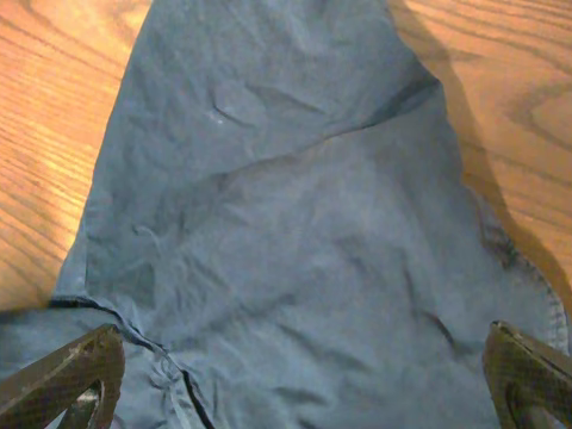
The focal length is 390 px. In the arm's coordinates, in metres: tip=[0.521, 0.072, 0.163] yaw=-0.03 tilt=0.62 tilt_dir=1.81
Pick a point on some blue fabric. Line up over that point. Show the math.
Blue fabric: pixel (297, 262)
Where the gripper would land: (348, 307)
Gap right in the image ≈ -0.035 m
Gap up in the image ≈ 0.029 m
Image right, in the arm's axes = (cos(yaw), sin(yaw)) = (cos(-0.03), sin(-0.03)) = (1.000, -0.030)
Image up, in the arm's axes = (-sin(yaw), cos(yaw)) = (0.030, 1.000)
Move = gap right × image right + gap up × image up = -0.035 × (1.000, -0.030) + 0.029 × (0.030, 1.000) = (-0.034, 0.030) m
New position = tip + move = (0.521, 0.072) + (-0.034, 0.030) = (0.487, 0.102) m
Length of the move = √((-0.034)² + 0.030²) = 0.045 m
Already lined up (within 0.02 m)? 0.045 ≥ 0.02, so no
